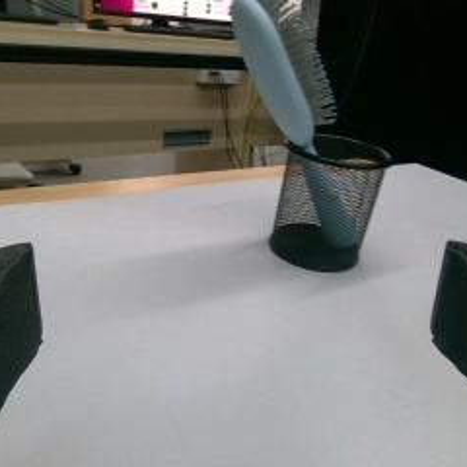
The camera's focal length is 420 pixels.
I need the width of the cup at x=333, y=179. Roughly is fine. 7 centimeters
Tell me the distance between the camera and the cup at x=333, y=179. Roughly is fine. 32 centimeters
